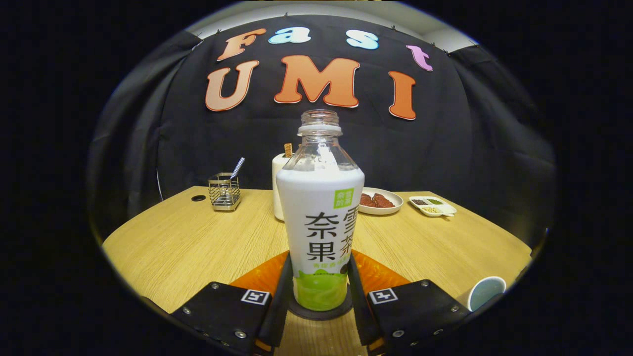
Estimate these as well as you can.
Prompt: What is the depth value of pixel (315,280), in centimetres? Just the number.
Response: 10.4

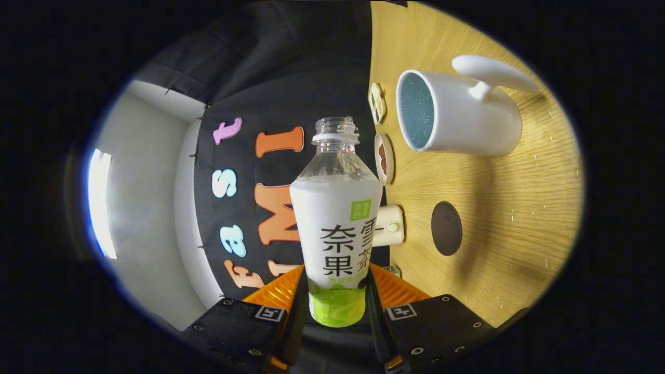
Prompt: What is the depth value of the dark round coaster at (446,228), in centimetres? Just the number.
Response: 19.8

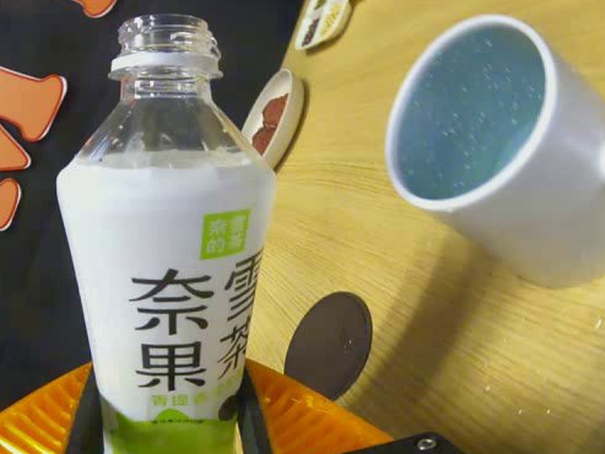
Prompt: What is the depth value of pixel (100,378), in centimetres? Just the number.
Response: 10.3

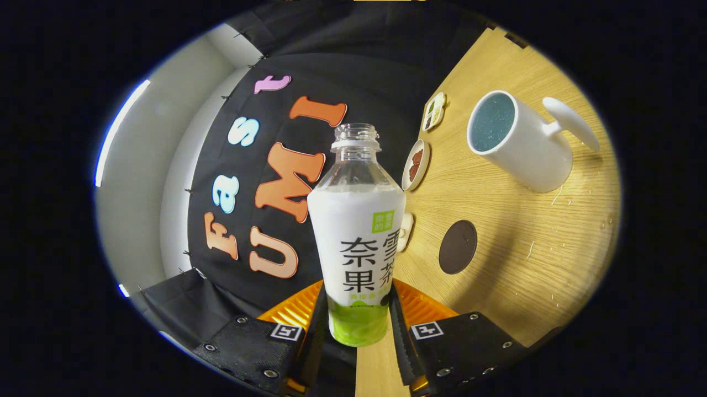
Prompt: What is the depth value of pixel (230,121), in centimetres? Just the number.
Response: 82.6

